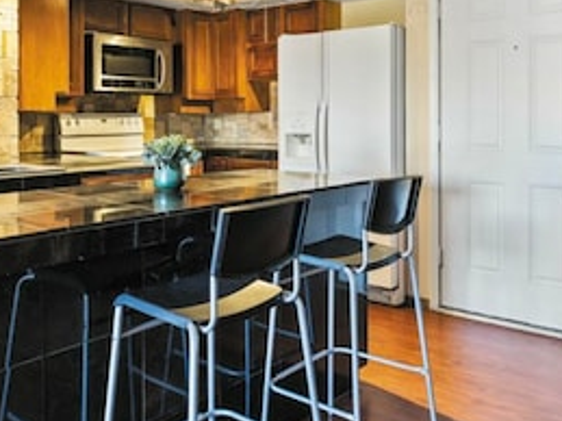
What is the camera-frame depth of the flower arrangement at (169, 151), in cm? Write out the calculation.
Opposite edges: (144, 151), (202, 154)
Real size across the line of sight ≈ 21.0 cm
Size in the image = √((202 − 144)² + (154 − 151)²) = 58 px
Focal length ≈ 640 px
Distance = focal length × real size ÷ size in the image = 640 × 21.0 ÷ 58 = 231.7 cm
